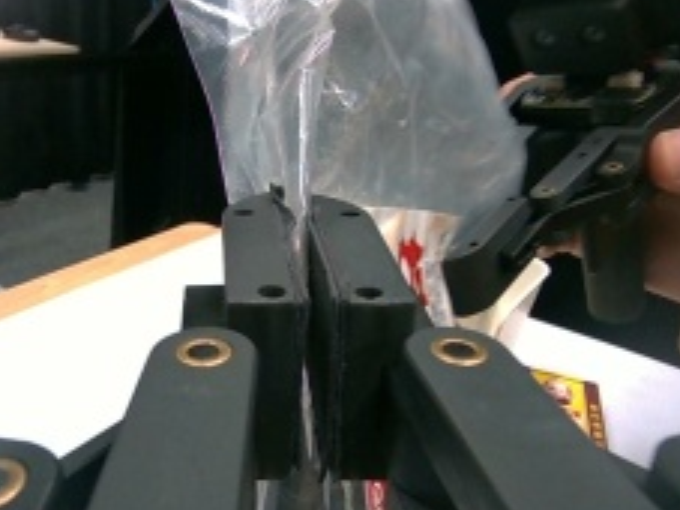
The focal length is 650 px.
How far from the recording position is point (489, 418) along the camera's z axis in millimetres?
67

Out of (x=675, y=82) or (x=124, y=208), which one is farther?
(x=124, y=208)

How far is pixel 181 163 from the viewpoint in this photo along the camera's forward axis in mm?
1516

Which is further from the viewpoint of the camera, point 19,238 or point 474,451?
point 19,238

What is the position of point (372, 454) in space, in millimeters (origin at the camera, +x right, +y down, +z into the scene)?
(4, 28, 92)

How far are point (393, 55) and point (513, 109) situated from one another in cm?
13.0

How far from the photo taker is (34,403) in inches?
16.35

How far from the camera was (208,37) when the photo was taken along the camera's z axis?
5.64 inches

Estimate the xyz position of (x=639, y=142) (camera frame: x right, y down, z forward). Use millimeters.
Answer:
(100, -38, 238)

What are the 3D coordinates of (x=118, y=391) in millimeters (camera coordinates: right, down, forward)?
(-158, 97, 443)

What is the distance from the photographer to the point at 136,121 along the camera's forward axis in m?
1.496

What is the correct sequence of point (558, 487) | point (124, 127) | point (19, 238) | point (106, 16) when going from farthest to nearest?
point (106, 16) → point (19, 238) → point (124, 127) → point (558, 487)

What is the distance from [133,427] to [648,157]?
0.752 feet

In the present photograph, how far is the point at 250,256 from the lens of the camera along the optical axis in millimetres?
96

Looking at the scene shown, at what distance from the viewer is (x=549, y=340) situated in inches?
24.29

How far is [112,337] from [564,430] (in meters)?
0.490

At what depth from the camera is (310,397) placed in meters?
0.098

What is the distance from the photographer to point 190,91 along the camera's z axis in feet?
4.701

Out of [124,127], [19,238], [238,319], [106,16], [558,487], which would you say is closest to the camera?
[558,487]

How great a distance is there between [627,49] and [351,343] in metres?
0.213

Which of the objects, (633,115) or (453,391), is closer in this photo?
(453,391)

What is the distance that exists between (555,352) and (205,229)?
1.322 ft
